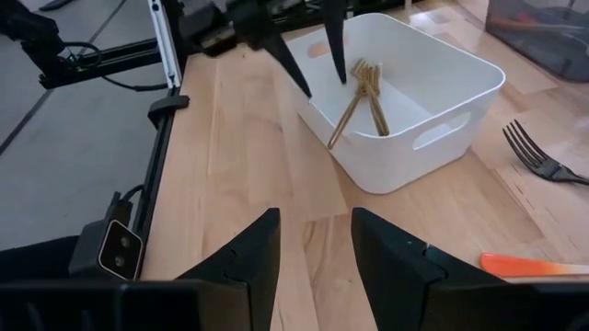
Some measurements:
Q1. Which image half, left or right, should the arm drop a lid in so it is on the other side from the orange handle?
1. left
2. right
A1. 1

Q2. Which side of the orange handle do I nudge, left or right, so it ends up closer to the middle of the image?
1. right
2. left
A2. 1

